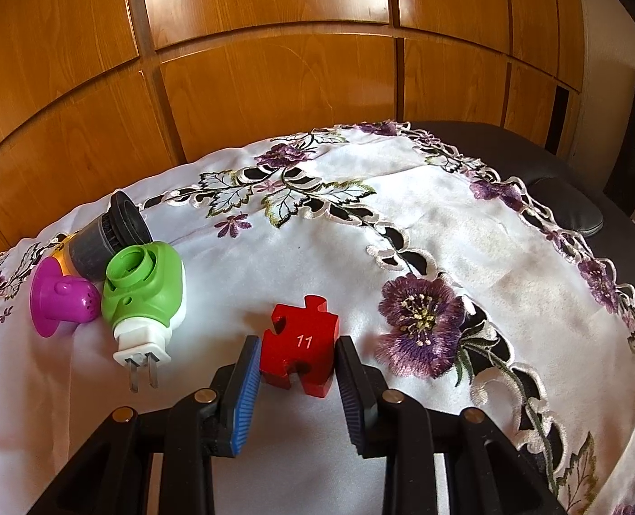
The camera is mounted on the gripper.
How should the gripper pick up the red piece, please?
Please close the jaws gently on its opposite sides and lift it straight up, so the cloth beneath isn't snagged.
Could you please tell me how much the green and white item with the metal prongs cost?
I'm sorry, but the photo doesn't show what it cost, so I can't tell.
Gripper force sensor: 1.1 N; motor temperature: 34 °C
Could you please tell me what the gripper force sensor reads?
It reads 1.1 N.
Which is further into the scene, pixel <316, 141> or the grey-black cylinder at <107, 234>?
Pixel <316, 141>.
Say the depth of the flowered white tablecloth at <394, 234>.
Around 0.188m.
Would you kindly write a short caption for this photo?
A gripper reaches towards a red puzzle-shaped piece on an embroidered white cloth, with a few colourful objects nearby.
